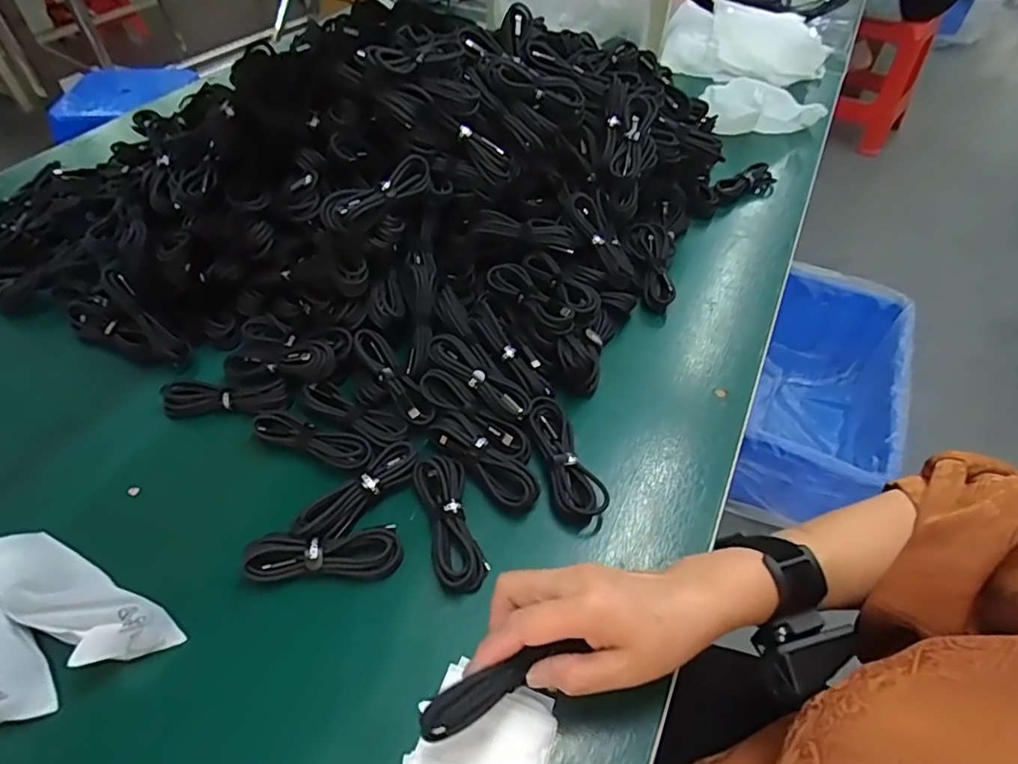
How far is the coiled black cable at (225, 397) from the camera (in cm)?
51.7
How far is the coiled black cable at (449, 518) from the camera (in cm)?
43.7
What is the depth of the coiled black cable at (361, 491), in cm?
45.0
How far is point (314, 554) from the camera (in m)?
0.411
